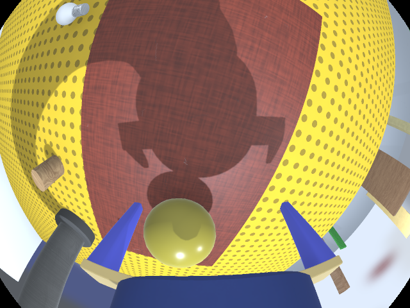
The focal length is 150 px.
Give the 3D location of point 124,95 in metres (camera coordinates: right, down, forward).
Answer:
(-0.069, -0.051, 0.109)

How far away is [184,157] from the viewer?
0.441 feet

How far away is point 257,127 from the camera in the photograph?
0.12m

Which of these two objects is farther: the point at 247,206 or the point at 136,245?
the point at 136,245

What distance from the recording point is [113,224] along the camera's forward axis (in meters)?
0.17

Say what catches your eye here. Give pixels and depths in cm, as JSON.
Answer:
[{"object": "cylinder", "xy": [47, 172], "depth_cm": 10.6}, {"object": "ball", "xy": [179, 233], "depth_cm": 9.9}]

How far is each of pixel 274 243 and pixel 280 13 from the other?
0.31 m

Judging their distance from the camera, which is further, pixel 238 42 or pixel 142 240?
pixel 142 240

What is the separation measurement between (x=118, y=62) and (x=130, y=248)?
274 mm

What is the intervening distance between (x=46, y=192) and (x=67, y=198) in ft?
0.25

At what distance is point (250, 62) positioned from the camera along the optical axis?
102 millimetres

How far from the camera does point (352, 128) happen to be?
0.416 ft

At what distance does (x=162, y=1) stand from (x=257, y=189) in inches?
8.20

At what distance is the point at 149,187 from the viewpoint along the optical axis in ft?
0.48

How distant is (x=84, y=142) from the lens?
0.405ft

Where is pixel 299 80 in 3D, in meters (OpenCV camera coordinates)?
(0.087, -0.068, 0.107)

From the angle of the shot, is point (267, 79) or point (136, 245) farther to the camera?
point (136, 245)

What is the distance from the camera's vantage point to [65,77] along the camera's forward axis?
0.09 m
